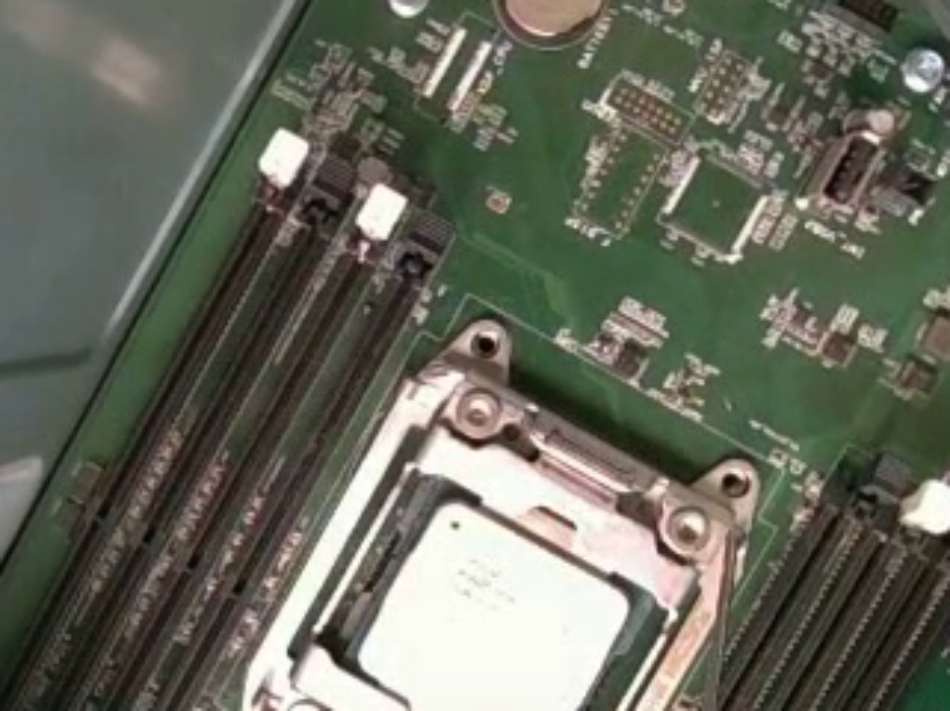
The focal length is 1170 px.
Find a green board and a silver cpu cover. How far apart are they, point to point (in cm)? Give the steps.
Green board: at (694, 309), depth ≈ 22.9 cm
Silver cpu cover: at (510, 582), depth ≈ 22.3 cm
Gap in the image plane ≈ 6.3 cm
Depth gap = 22.9 - 22.3 = 0.6 cm
Straight-line distance = √(gap in the image plane² + depth gap²) = √(6.3² + 0.6²) = 6.3 cm
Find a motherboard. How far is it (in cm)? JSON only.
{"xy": [640, 374], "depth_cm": 23.0}
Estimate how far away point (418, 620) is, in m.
0.225
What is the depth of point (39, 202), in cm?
16.1
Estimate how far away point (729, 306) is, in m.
0.229
